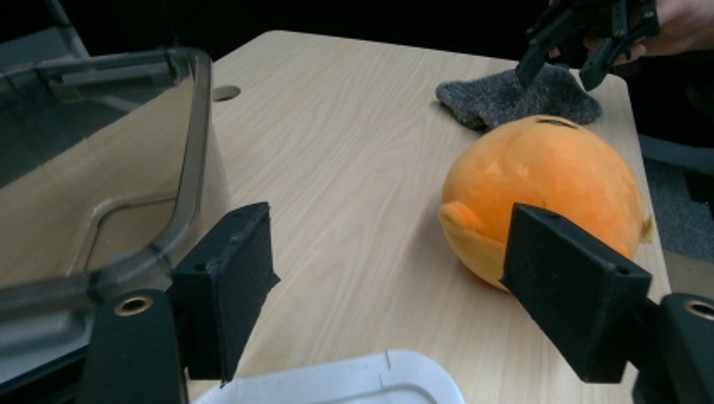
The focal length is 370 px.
Comparing the plush toy near (546, 192) and the container wall near (103, 192), the more distant object is the container wall.
For the cloth near (512, 95) versus the spot at (529, 246), the deeper object is the cloth near (512, 95).
From the viewpoint of this photo, the lid near (354, 388) is 21.5cm away.
Seen from the camera, the spot at (489, 238) lies at a depth of 21.9cm.
